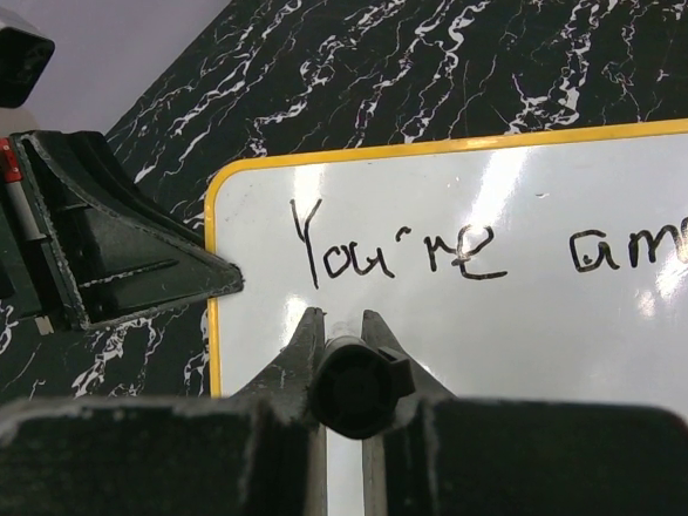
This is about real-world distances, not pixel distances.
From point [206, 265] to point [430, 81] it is 0.362 m.
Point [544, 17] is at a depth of 0.510 m.
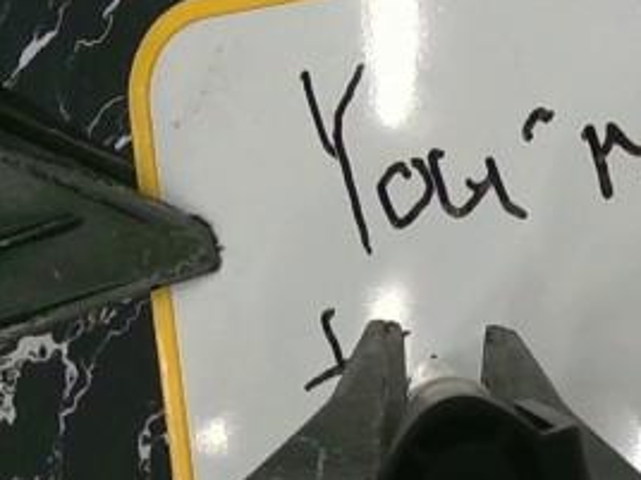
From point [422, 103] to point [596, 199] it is 0.047 m.
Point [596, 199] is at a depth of 0.202 m.
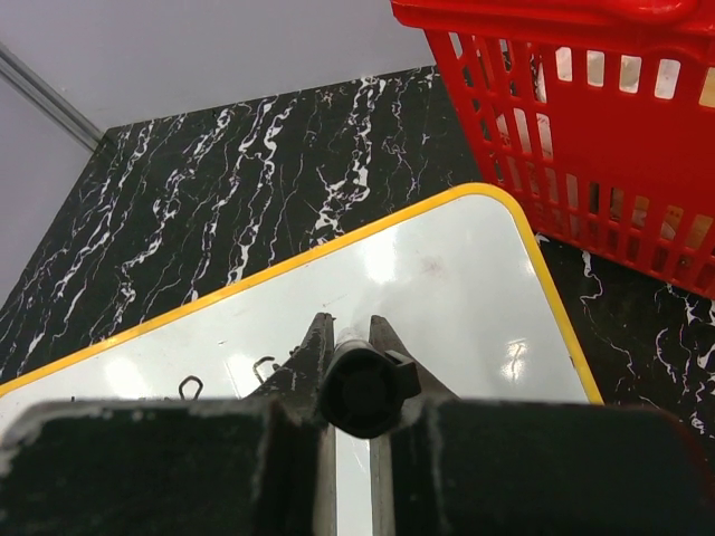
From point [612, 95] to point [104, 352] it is 0.311 m.
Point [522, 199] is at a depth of 0.351 m.
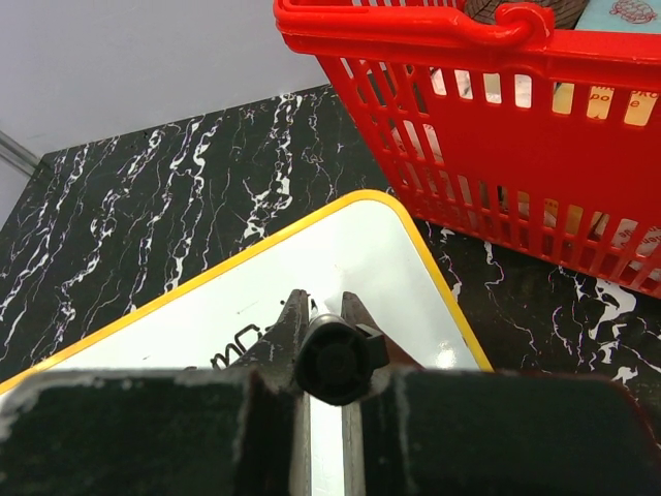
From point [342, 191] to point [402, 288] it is 0.265 m.
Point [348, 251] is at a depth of 0.224 m.
